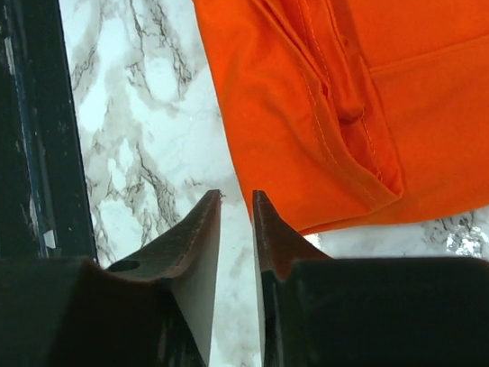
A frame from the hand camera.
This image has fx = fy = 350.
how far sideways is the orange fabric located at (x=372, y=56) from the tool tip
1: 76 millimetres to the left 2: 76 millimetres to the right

2

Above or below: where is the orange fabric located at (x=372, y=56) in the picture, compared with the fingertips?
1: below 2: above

2

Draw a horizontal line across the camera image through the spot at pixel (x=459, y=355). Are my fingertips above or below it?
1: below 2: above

2

